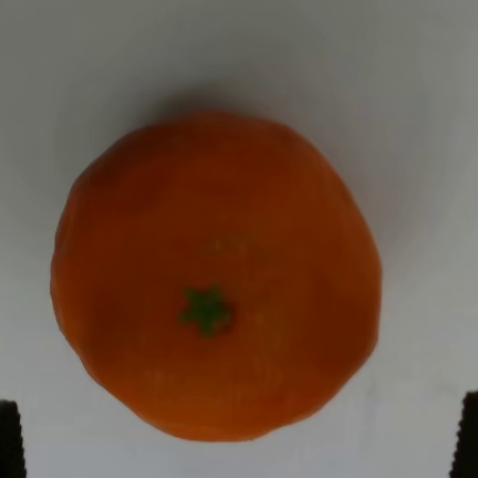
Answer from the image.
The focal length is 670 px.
> For a two-finger grasp, how wide is the orange, in inches? Tell me briefly.
2.7 in, roughly.
> Estimate depth: the orange. [inches] Tell me briefly.
It's roughly 5.0 in from the lens.
